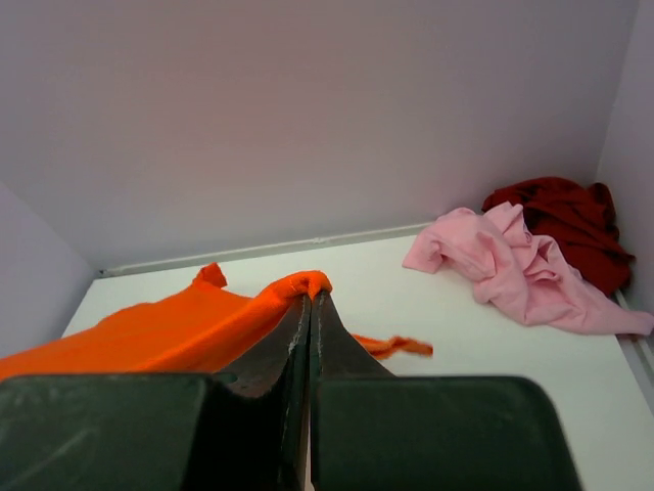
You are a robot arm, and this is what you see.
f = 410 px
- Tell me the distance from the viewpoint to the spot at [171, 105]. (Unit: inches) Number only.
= 27.6
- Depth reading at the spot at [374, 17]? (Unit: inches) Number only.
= 22.5
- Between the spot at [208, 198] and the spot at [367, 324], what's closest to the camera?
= spot at [367, 324]
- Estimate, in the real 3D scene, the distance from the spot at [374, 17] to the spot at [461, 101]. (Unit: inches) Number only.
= 7.6
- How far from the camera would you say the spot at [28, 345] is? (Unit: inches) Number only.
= 34.7
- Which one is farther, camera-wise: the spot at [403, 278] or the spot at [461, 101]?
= spot at [403, 278]
